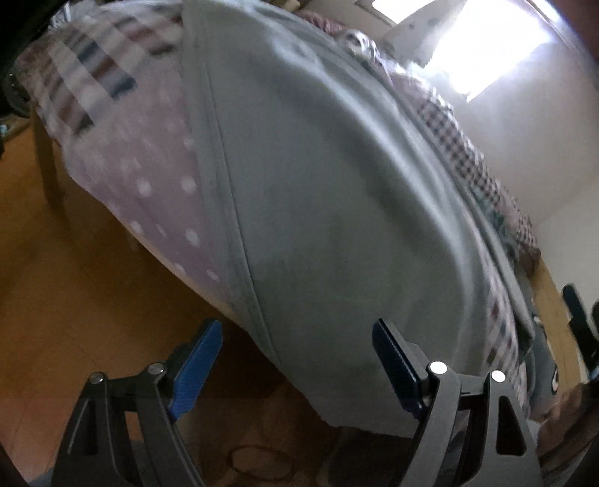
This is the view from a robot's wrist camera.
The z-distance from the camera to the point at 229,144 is 12 centimeters.
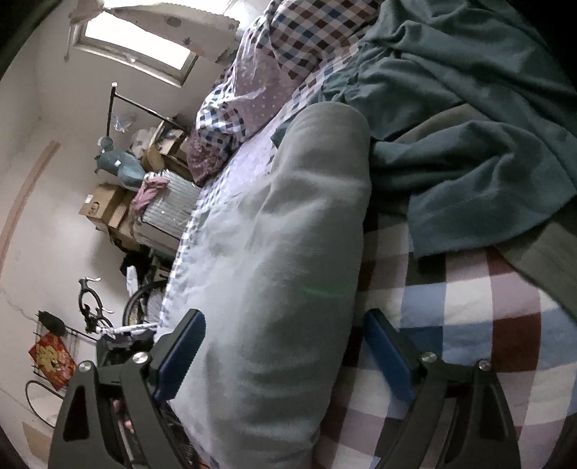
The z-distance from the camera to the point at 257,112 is 56 centimeters.
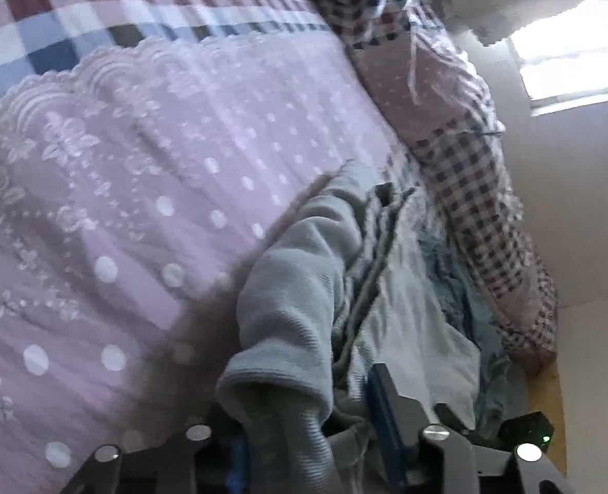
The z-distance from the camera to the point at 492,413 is 49 centimeters.
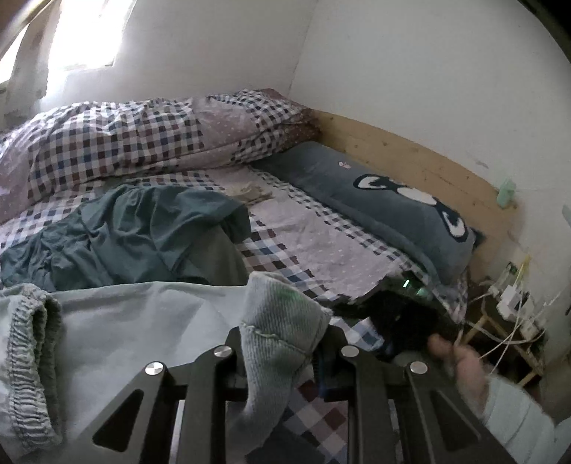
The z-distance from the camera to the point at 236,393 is 6 centimeters.
